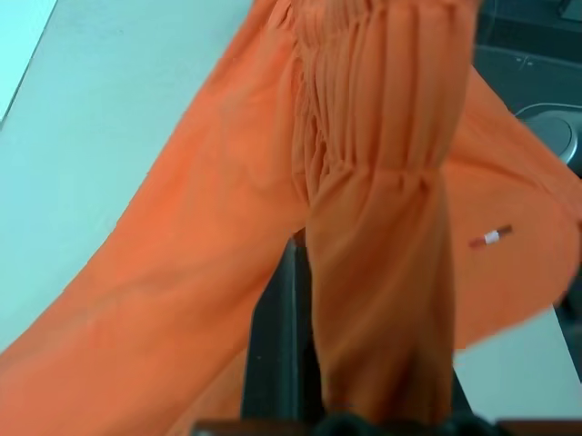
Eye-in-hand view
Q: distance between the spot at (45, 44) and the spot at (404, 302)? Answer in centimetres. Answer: Best guess: 39.3 cm.
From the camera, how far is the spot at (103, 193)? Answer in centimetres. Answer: Roughly 25.8 cm.
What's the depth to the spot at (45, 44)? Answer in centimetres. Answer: Depth: 32.3 cm.
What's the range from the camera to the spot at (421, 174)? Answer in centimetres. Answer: About 7.6 cm.
